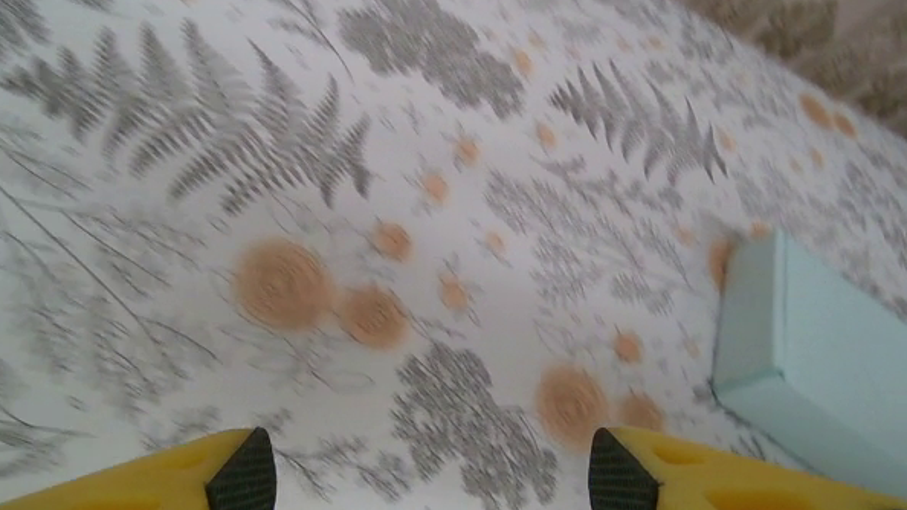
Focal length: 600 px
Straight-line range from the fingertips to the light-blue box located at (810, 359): 29.5 centimetres.
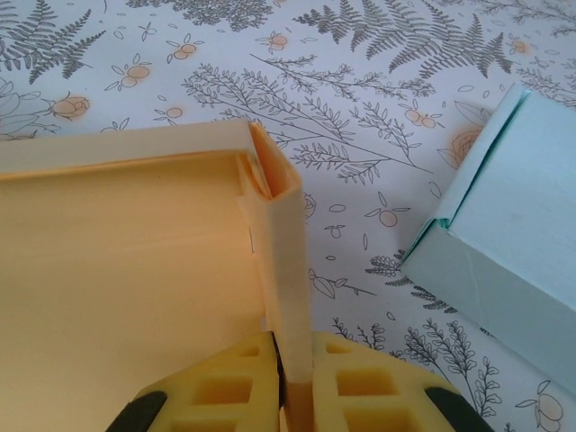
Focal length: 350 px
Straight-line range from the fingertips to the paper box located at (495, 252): 8.0 centimetres.
